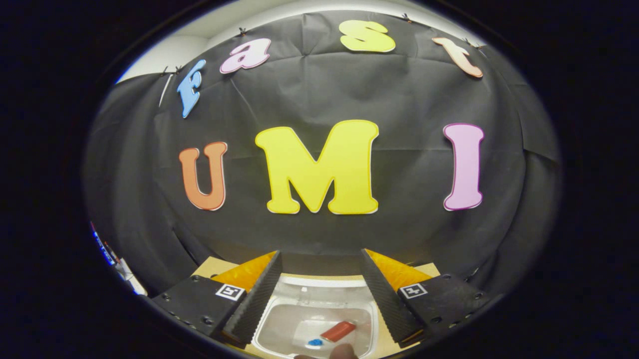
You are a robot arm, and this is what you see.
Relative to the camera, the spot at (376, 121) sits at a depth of 38 centimeters.
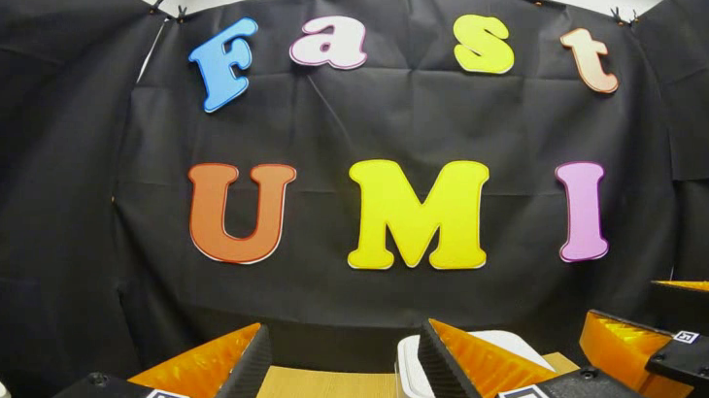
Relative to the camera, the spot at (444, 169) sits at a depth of 72 centimeters.
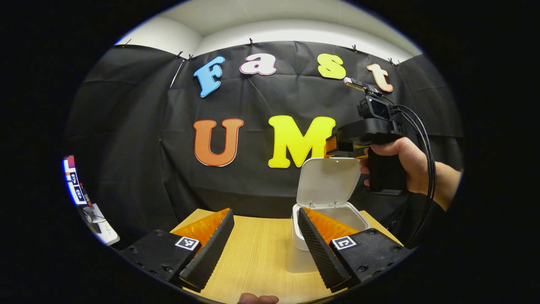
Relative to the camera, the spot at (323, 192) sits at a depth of 37 centimeters.
